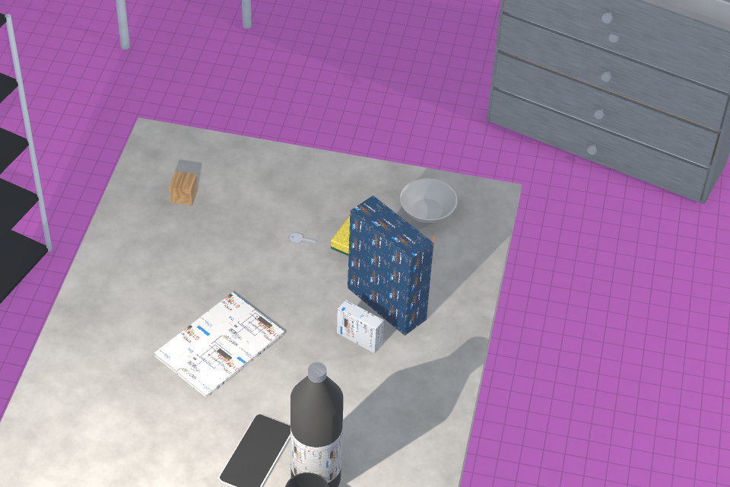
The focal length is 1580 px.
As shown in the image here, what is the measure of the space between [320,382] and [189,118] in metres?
2.171

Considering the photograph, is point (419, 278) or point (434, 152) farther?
point (434, 152)

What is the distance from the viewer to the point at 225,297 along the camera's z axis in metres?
3.029

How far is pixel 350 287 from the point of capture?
3.056m

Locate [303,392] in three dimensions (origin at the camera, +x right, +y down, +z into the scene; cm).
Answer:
(-10.0, 24.2, 256.9)

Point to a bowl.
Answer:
(428, 200)

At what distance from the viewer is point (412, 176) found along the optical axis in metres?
3.275

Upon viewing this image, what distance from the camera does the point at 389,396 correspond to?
9.509 feet

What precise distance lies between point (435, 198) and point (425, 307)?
0.322 m

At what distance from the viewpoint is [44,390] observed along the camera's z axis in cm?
288.4

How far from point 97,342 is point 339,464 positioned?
1.814ft

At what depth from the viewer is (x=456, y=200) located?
10.448 ft

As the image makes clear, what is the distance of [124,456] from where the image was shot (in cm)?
279.4

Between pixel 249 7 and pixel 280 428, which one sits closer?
pixel 280 428

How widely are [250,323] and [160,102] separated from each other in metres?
1.779

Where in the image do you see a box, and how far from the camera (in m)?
[389,265], 2.897 m

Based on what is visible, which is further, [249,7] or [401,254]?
[249,7]

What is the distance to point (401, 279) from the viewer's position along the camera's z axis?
2.891 metres

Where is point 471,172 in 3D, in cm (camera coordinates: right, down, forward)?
(30.3, -20.2, 448.0)
